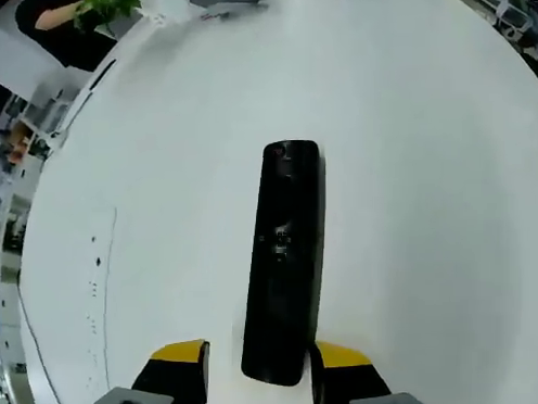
Width-wise, the long black plastic remote control comes in at 1.6 in.
The segment joining the broad white table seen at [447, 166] and the long black plastic remote control seen at [281, 262] has a length of 5.2 in.
